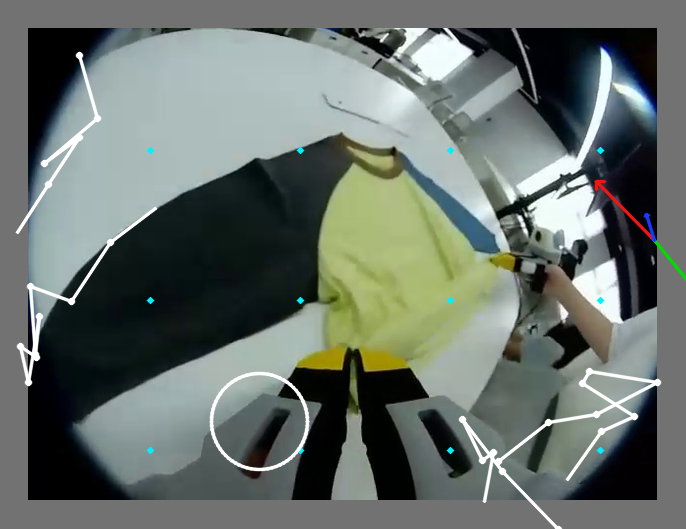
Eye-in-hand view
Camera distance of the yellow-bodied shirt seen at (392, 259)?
22.9 cm.
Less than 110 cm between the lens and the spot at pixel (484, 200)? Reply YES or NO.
YES.
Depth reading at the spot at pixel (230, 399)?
10.0 cm.
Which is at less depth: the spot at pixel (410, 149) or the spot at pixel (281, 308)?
The spot at pixel (281, 308).
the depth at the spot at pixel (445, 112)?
255.7 cm.
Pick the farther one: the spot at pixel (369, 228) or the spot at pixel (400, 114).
The spot at pixel (400, 114).
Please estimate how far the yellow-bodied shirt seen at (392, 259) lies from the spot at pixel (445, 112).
369.5 cm.
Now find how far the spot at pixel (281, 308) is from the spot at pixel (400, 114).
62.0 cm.
